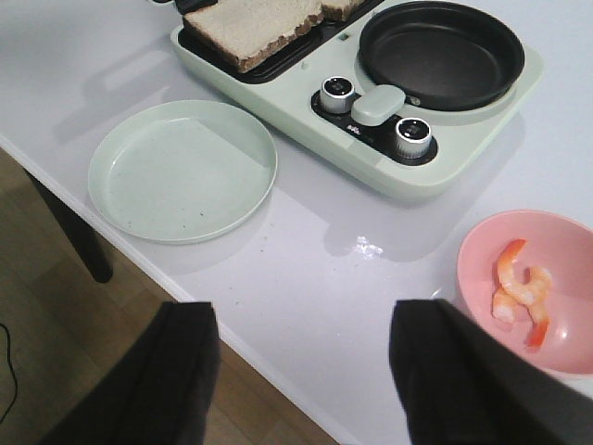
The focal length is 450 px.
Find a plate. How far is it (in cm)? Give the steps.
Position in the image: (183, 171)
Opposite edges: (89, 171), (275, 171)
Apparent span = 275 − 89 = 186 px
Real span ≈ 18.4 cm
Depth = focal length × real span / apparent span = 450 × 18.4 / 186 = 44.5 cm
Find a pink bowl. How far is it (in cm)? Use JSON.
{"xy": [559, 246], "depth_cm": 37.8}
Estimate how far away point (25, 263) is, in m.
1.372
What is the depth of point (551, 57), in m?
0.591
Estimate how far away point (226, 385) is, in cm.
116.1
